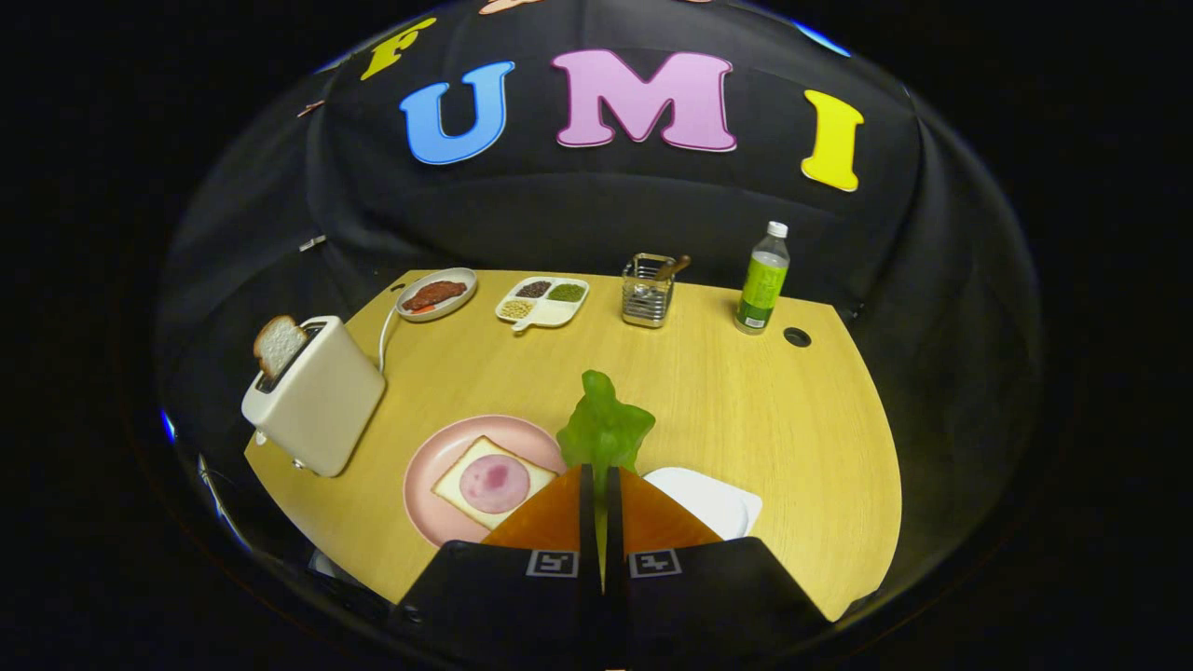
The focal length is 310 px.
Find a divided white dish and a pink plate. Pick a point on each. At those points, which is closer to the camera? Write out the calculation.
Divided white dish: pixel (542, 302), depth: about 55.6 cm
Pink plate: pixel (431, 475), depth: about 27.8 cm
Compare the depths: 27.8 < 55.6
Answer: pink plate
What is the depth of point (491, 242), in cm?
68.9
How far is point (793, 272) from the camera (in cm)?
61.4
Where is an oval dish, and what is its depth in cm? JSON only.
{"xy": [436, 294], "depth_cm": 60.0}
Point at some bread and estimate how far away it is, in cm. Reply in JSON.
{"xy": [465, 499], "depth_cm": 24.8}
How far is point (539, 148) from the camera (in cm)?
49.7
